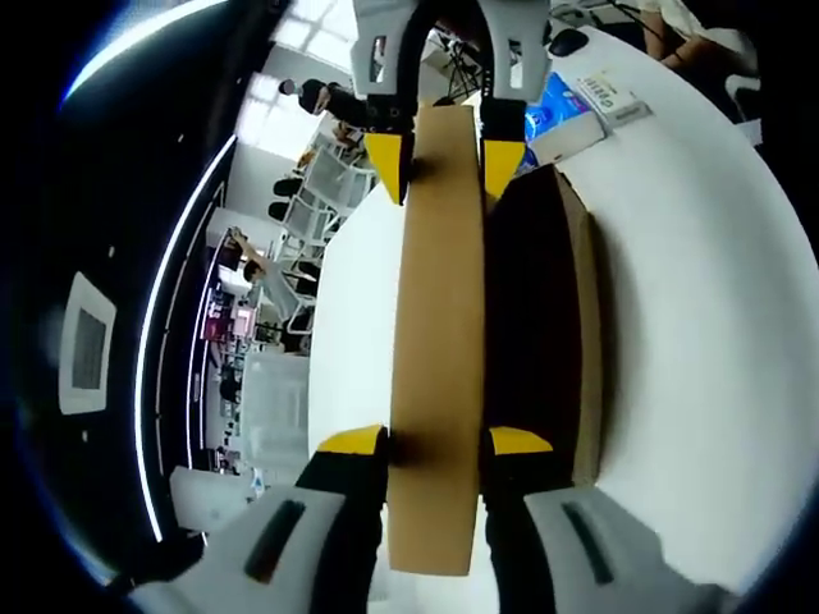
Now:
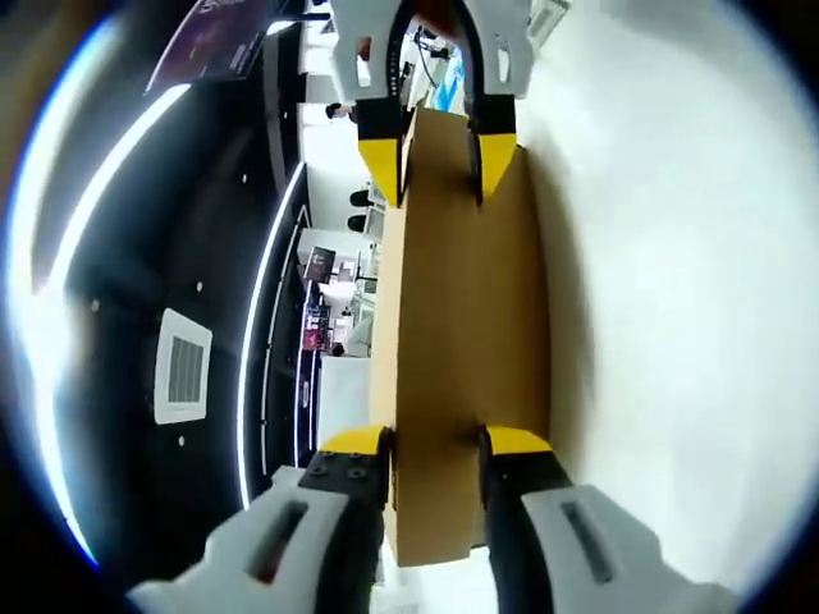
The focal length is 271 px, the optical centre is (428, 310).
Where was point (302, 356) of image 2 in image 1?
[195, 345]
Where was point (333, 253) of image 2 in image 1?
[245, 239]
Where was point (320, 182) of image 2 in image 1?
[245, 161]
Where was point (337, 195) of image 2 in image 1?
[260, 178]
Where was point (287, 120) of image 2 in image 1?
[238, 87]
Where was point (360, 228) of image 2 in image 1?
[280, 216]
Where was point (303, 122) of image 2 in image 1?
[251, 93]
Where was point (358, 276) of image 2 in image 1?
[269, 268]
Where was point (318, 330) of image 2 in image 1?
[219, 319]
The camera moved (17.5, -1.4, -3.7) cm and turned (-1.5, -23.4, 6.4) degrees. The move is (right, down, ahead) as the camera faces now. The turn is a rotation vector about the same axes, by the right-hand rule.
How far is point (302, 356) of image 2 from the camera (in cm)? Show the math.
Match in image 1: (195, 345)
Lens distortion: too large to triangulate
Depth ~ 515.9 cm
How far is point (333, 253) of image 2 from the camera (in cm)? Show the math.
Match in image 1: (245, 239)
Lens distortion: too large to triangulate
Depth ~ 362.6 cm
